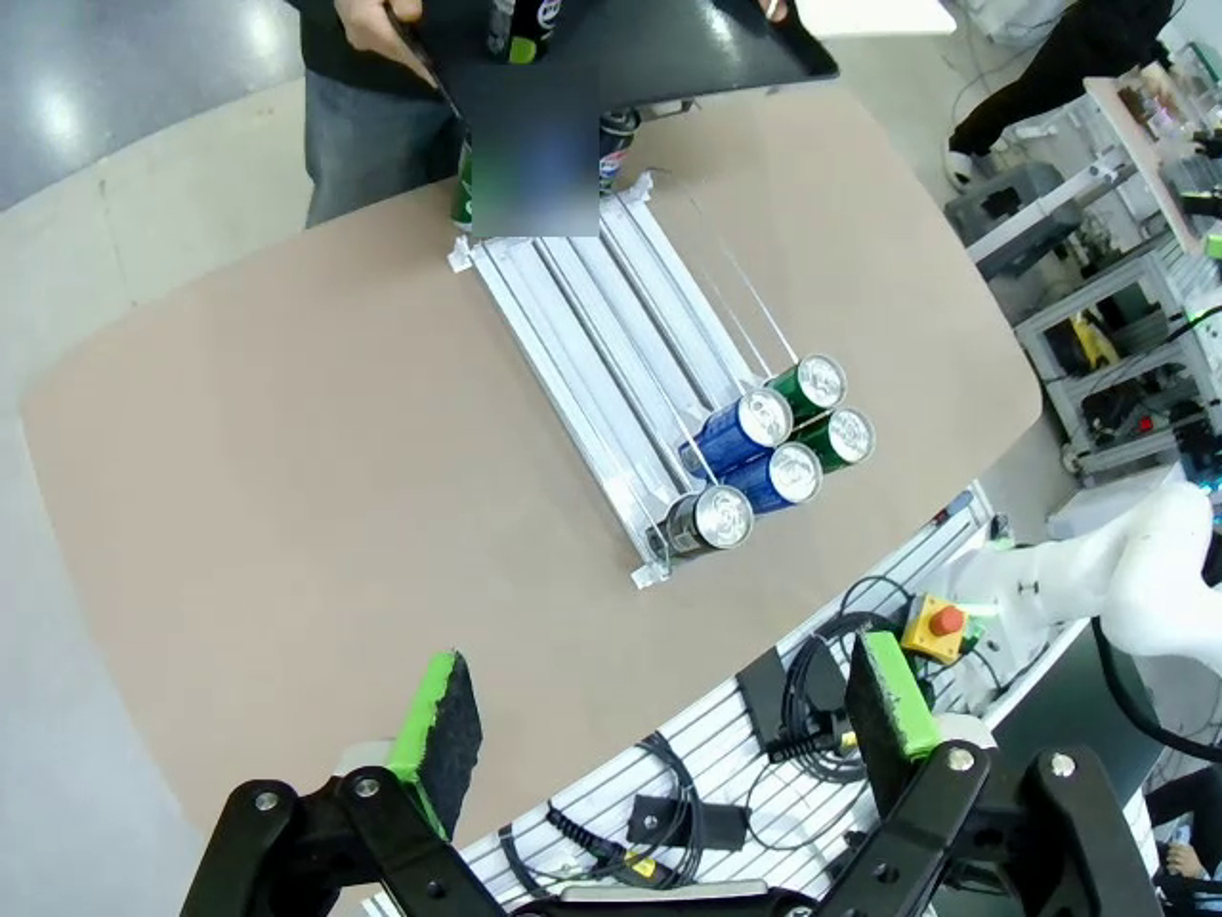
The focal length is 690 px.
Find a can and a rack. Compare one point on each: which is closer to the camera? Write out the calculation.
Can: pixel (749, 428), depth ≈ 56.4 cm
Rack: pixel (634, 358), depth ≈ 70.0 cm
Depths: 56.4 < 70.0
Closer: can
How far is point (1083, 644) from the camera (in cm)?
90.2
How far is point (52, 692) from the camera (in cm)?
110.0
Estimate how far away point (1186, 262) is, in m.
1.625
